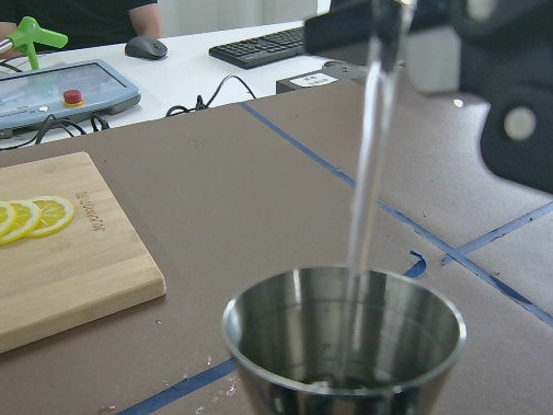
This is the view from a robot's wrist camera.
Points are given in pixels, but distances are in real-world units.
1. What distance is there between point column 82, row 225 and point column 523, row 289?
37.7 centimeters.
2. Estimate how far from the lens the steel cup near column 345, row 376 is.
21.4 centimeters.
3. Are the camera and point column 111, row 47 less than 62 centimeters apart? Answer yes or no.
No.
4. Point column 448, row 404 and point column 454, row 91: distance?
24.8 centimeters.
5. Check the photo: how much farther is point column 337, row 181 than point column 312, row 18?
38.5 centimeters.
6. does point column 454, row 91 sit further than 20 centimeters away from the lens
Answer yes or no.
No.
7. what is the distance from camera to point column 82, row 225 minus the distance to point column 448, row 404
12.1 centimeters.
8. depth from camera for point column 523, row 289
41.7 centimeters.
